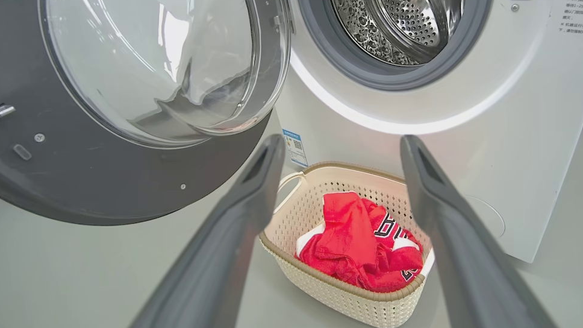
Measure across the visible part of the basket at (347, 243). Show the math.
Real size ≈ 23.2 cm
Edge pixels: (324, 303), (377, 171)
Apparent size = √((377 − 324)² + (303 − 171)²) = 142 px
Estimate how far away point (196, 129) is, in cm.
34.2
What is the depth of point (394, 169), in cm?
54.2
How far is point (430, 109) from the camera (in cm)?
45.5
